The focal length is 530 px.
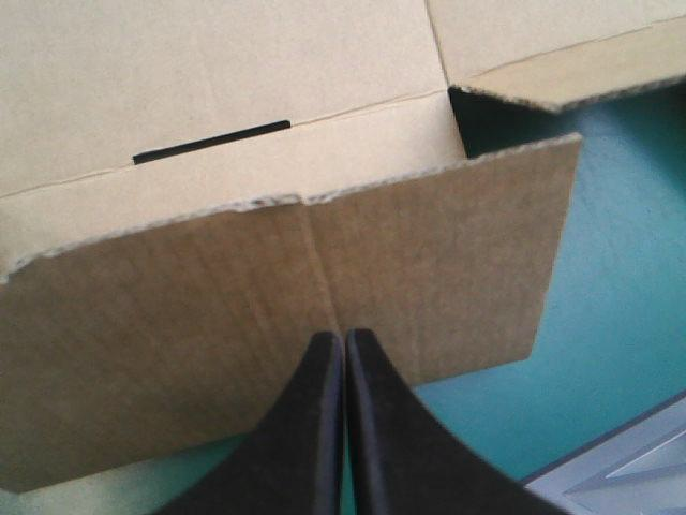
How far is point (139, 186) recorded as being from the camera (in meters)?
0.201

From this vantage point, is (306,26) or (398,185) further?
(306,26)

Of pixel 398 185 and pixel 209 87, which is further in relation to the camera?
pixel 209 87

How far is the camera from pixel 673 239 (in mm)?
216

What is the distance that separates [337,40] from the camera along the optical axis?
219mm

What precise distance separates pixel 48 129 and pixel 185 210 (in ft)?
0.197

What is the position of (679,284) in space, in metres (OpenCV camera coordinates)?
(0.135, 0.021, 0.213)

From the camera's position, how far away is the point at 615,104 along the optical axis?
22.4 cm

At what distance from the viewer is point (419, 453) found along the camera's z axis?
7.1 cm

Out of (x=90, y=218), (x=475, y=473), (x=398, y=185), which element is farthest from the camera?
(x=90, y=218)

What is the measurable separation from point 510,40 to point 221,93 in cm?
12.3

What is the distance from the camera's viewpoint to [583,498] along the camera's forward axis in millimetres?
195

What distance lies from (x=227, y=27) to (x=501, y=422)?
0.611ft

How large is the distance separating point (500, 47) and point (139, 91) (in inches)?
5.82

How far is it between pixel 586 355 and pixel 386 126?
118 millimetres

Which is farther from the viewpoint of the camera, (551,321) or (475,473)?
(551,321)

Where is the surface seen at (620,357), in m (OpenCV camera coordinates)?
(0.108, 0.049, 0.205)

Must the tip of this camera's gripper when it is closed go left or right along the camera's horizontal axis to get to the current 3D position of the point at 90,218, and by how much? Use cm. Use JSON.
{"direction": "left", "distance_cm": 9.3}

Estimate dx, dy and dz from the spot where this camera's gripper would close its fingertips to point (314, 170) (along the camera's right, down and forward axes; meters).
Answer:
(-0.011, -0.056, 0.088)

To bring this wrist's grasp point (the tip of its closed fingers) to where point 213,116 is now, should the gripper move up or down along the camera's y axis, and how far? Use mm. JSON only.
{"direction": "up", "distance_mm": 77}

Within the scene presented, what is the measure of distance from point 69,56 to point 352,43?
0.363ft

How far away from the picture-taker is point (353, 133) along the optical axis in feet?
0.696

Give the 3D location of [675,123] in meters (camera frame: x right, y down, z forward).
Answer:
(0.142, -0.045, 0.225)

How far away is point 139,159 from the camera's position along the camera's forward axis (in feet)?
0.667

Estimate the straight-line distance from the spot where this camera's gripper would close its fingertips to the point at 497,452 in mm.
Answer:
106

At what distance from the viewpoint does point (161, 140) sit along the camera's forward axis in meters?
0.205

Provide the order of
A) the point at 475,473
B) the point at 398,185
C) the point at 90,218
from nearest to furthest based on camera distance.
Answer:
the point at 475,473 → the point at 398,185 → the point at 90,218
